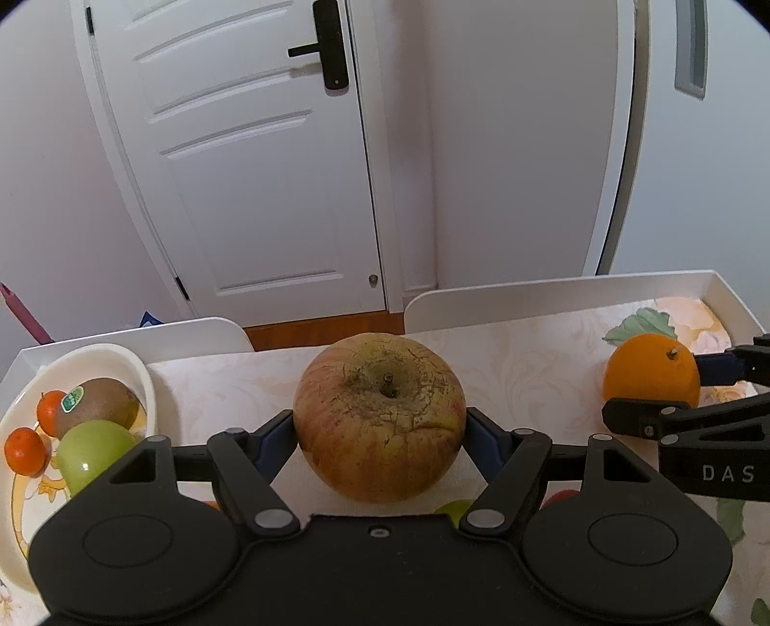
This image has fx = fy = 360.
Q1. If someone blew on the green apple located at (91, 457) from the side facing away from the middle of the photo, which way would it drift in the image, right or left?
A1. right

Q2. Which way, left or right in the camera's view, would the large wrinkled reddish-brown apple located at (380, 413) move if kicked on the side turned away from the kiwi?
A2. left

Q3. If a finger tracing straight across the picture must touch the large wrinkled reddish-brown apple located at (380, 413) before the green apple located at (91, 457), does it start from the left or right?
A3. right

